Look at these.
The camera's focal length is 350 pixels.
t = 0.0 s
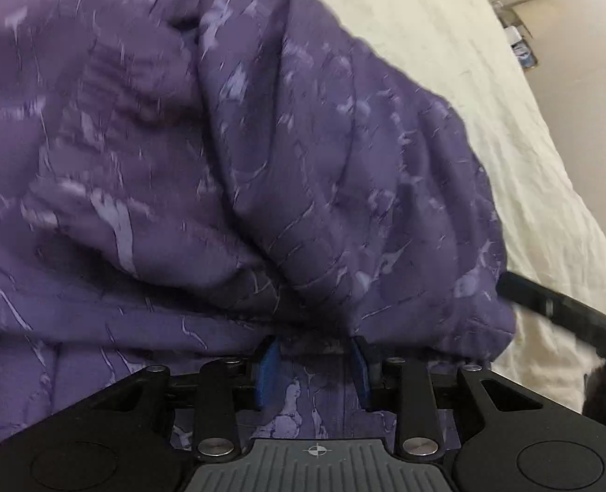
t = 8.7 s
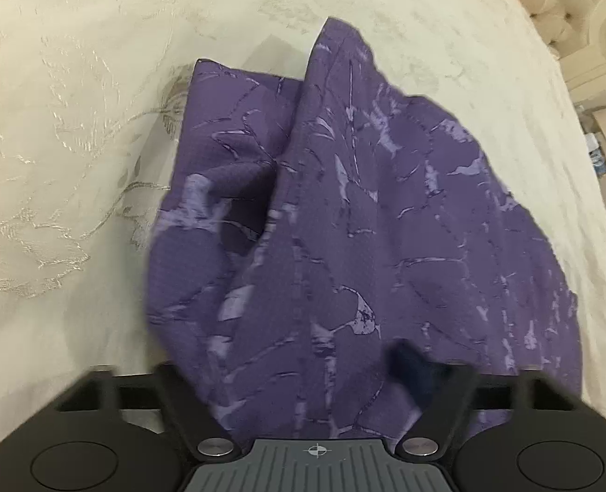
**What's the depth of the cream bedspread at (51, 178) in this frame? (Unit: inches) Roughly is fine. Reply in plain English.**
5 inches or so.

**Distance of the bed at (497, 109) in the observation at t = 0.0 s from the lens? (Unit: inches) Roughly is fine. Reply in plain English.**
Maybe 18 inches.

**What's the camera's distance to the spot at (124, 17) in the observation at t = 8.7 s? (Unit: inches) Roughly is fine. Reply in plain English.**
It's about 6 inches away.

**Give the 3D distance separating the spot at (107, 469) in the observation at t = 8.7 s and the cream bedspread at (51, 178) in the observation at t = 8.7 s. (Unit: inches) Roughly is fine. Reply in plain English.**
Roughly 5 inches in a straight line.

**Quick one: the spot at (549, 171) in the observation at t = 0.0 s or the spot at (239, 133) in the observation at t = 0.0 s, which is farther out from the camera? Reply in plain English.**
It would be the spot at (549, 171) in the observation at t = 0.0 s.

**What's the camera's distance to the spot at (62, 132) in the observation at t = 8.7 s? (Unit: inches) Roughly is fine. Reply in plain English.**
5 inches or so.

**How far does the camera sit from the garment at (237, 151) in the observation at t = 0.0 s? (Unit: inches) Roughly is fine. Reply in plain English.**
I'd say 5 inches.

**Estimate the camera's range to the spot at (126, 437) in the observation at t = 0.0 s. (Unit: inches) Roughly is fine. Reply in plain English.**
The spot at (126, 437) in the observation at t = 0.0 s sits about 2 inches away.

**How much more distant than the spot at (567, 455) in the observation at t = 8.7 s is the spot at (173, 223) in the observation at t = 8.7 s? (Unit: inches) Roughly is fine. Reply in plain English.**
Something like 3 inches.

